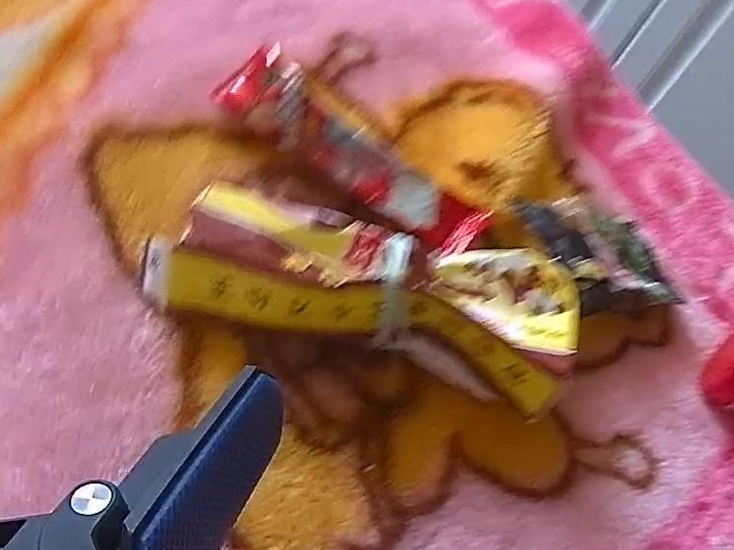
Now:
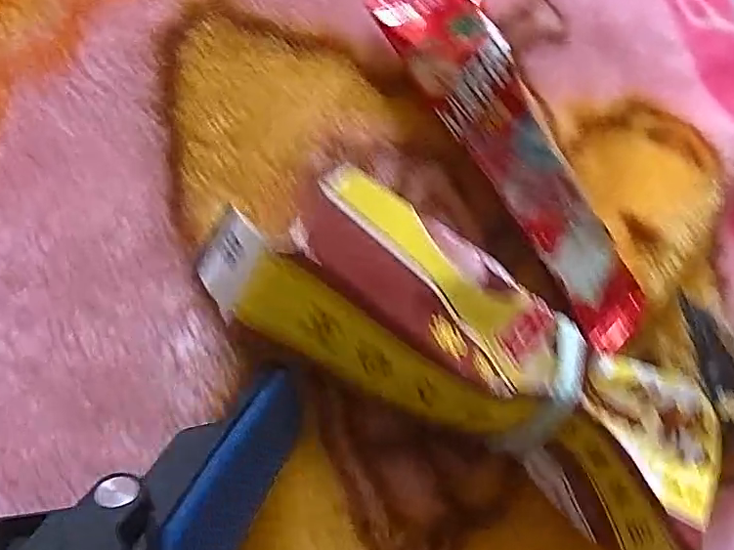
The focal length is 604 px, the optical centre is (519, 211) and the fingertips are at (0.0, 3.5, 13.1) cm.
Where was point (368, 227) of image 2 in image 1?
[222, 216]
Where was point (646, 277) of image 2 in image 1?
[486, 199]
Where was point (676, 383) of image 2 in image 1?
[511, 254]
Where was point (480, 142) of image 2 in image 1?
[310, 149]
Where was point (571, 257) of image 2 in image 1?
[399, 199]
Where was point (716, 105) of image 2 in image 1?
[531, 57]
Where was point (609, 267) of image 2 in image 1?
[435, 196]
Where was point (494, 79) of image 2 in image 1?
[298, 103]
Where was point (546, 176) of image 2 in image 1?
[359, 153]
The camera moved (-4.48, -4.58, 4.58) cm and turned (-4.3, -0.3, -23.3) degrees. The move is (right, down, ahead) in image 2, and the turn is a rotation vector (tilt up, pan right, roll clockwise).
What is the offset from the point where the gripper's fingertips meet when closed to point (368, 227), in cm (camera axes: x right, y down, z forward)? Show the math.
Same point in image 1: (222, 216)
Lens distortion: too large to triangulate
Depth ≈ 10.8 cm
Right of the camera = (x - centre x) × depth / focal length = (368 - 519) × 10.8 / 604 = -2.7 cm
Down from the camera = (y - centre y) × depth / focal length = (227 - 211) × 10.8 / 604 = 0.3 cm
From the fingertips = (right, down, depth) - fingertips = (-2.7, 0.3, 10.8) - (0.0, 3.5, 13.1) = (-2.7, -3.2, -2.3) cm
Is that point where the fingertips would close? no
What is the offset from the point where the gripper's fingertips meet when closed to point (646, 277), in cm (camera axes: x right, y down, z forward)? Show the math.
Same point in image 1: (486, 199)
Lens distortion: small
Corrected for the turn = (486, 199) rotated by (4.3, 0.3, 23.3) degrees = (506, 143)
Shift in x = 506 - 646 = -140 px
Pixels from centre = 506 - 519 = -13 px
Depth = (focal length × move right - pixels from centre × move ahead) / shift = (604 × (-4.48) - (-13) × 4.58) / (-140) = (-2705.92 - (-59.54)) / (-140) = -2646.38 / (-140) = 18.9 cm
Right of the camera = (x - centre x) × depth / focal length = (646 - 519) × 18.9 / 604 = 4.0 cm
Down from the camera = (y - centre y) × depth / focal length = (277 - 211) × 18.9 / 604 = 2.1 cm
From the fingertips = (right, down, depth) - fingertips = (4.0, 2.1, 18.9) - (0.0, 3.5, 13.1) = (4.0, -1.4, 5.8) cm
Is that point where the fingertips would close? no
